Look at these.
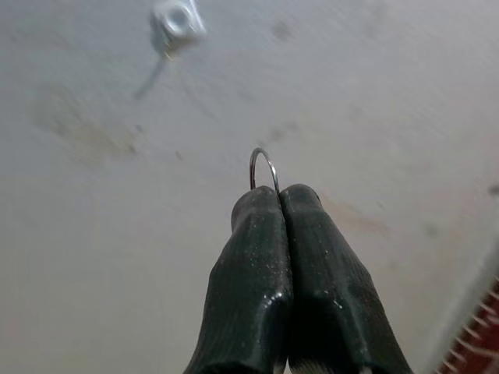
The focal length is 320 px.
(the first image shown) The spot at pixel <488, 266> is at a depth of 0.417 metres.
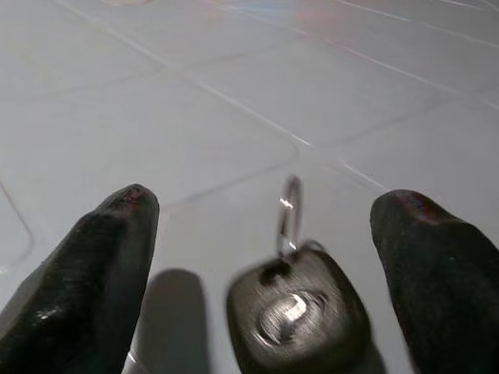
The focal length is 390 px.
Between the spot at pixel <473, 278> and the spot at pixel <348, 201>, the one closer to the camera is the spot at pixel <473, 278>.
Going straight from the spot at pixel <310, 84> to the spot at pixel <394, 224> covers 0.154 metres.
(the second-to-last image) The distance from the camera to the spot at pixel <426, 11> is 0.337 metres.
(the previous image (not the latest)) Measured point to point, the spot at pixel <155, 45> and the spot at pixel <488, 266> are 0.495 metres apart.
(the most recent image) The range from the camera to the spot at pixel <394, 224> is 0.091 metres.
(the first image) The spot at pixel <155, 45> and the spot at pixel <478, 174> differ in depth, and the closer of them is the spot at pixel <155, 45>.
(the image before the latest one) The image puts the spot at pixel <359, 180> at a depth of 0.392 metres.
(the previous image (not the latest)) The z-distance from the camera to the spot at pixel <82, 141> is 0.362 metres.
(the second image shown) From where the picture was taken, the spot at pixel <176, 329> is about 0.104 metres away.
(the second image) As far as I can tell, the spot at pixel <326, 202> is 0.148 metres from the camera.
